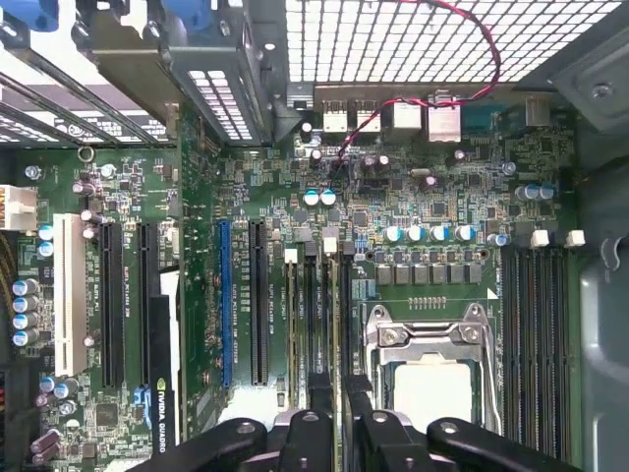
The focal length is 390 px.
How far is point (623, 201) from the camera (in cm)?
19.6
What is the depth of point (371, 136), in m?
0.213
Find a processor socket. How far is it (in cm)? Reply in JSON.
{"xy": [432, 365], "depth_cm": 21.6}
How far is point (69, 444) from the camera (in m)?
0.216
